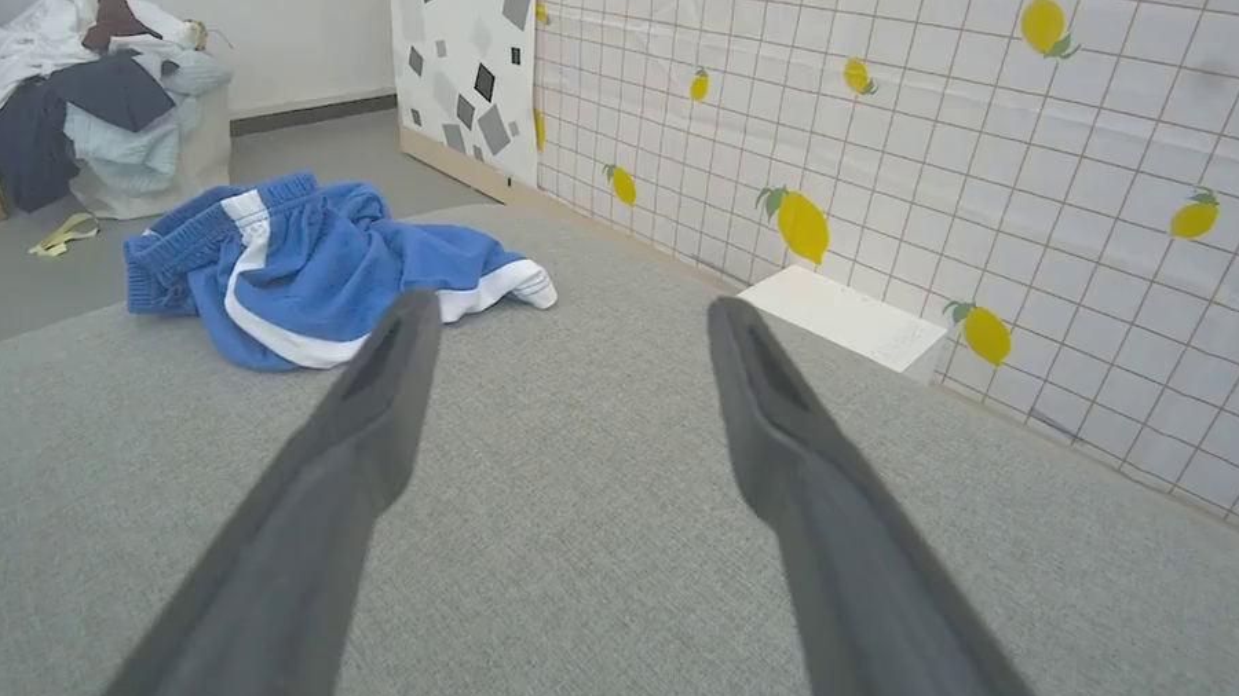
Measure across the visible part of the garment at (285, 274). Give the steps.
Physical size ≈ 22.2 cm
Edges: (126, 301), (496, 240)
Apparent size = √((496 − 126)² + (301 − 240)²) = 375 px
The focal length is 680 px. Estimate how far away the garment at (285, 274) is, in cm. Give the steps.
Distance from the camera = focal length × physical size ÷ apparent size = 680 × 22.2 ÷ 375 = 40.3 cm
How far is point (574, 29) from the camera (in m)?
1.162
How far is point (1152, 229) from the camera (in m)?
0.640
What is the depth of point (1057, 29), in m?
0.656
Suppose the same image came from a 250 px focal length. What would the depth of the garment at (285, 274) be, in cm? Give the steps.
Distance from the camera = focal length × physical size ÷ apparent size = 250 × 22.2 ÷ 375 = 14.8 cm
